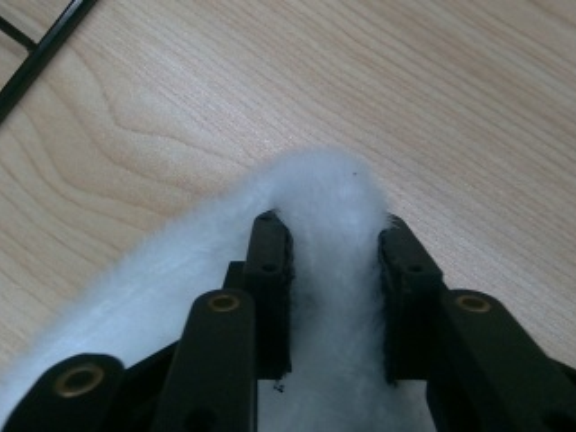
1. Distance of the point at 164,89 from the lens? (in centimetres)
roughly 12.5 cm
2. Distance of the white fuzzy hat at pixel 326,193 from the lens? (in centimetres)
roughly 9.5 cm
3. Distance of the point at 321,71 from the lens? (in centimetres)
roughly 12.1 cm
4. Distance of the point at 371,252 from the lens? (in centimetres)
roughly 9.2 cm
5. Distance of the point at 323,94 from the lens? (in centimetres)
roughly 12.0 cm
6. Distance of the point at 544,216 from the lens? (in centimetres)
roughly 11.0 cm
